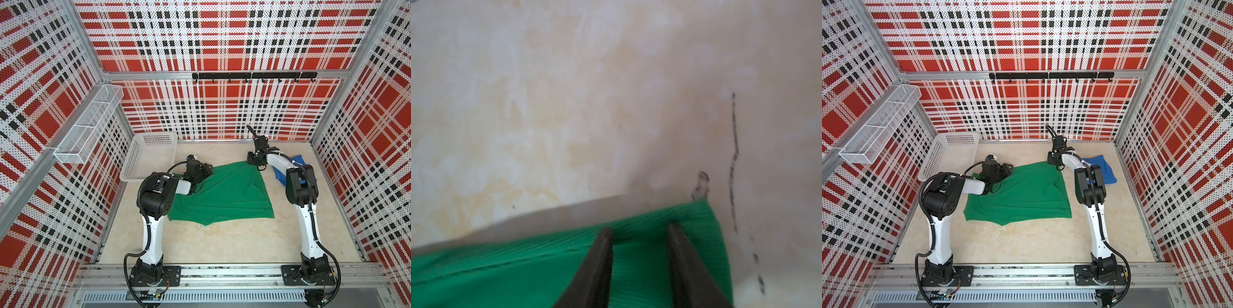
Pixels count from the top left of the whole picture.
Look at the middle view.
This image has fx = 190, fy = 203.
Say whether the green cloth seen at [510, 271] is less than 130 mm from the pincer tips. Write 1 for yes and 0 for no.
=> 1
